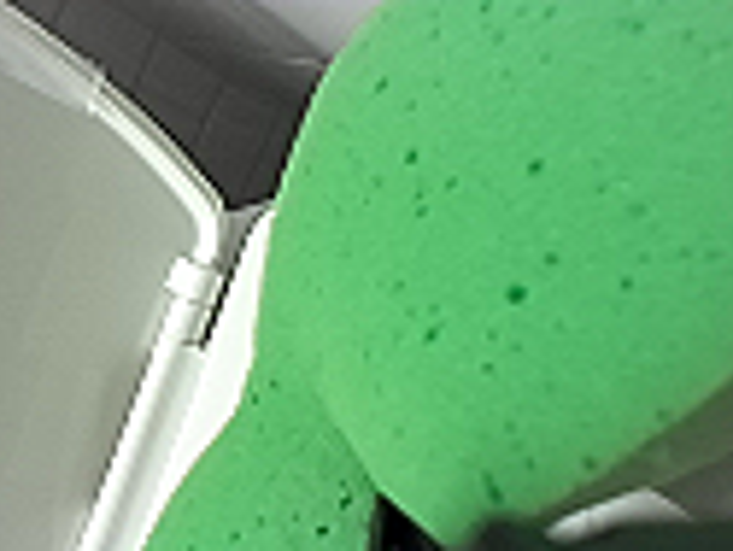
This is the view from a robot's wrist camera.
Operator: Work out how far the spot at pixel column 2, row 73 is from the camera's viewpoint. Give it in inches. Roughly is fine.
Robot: 9 in
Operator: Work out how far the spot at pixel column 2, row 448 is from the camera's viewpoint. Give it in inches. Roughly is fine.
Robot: 10 in
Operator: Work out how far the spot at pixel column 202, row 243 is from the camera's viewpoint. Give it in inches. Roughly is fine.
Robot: 11 in
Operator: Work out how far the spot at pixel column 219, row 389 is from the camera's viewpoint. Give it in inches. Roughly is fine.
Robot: 10 in
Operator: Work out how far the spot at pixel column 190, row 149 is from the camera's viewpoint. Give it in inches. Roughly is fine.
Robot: 23 in
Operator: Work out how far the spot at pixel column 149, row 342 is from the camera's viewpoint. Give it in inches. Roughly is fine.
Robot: 11 in
